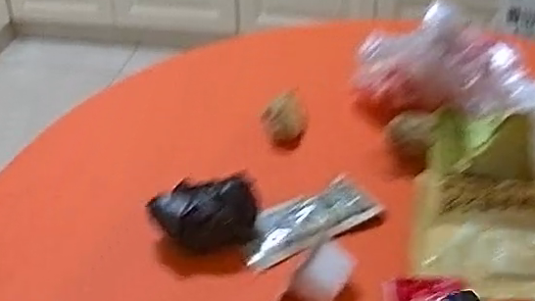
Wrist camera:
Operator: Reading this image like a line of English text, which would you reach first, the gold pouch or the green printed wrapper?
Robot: The green printed wrapper
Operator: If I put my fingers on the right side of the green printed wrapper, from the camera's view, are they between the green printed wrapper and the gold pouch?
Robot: Yes
